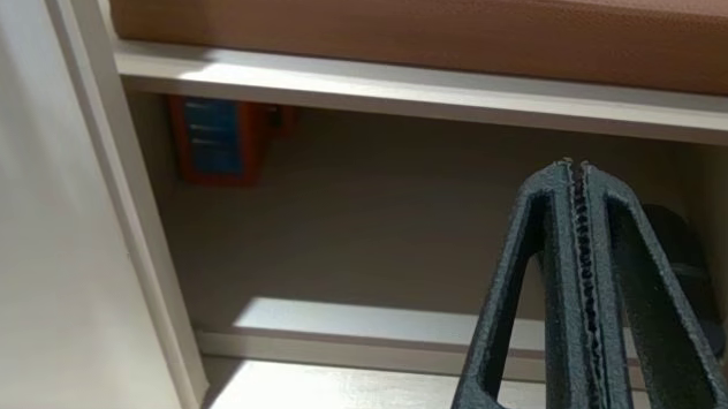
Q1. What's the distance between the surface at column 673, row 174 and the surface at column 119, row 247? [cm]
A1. 80.8

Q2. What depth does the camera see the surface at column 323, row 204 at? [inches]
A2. 43.9

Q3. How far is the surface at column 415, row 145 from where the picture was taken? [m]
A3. 1.195

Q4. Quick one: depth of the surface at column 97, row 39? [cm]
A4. 63.8

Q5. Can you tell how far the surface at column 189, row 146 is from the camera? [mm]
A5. 1115

